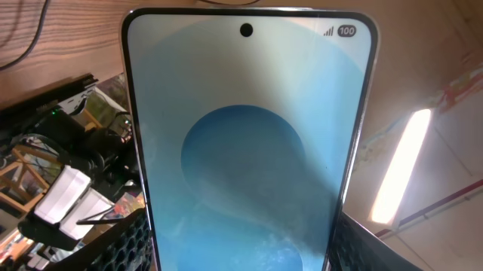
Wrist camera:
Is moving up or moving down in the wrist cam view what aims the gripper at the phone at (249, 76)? Head up to aim at the phone at (249, 76).
